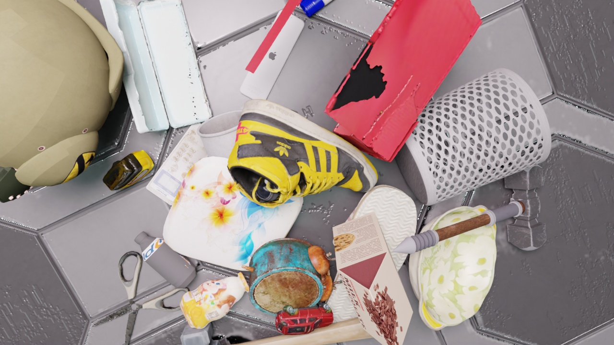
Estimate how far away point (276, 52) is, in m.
0.694
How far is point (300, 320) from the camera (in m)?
0.664
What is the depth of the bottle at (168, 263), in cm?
70.2
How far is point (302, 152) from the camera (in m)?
0.582
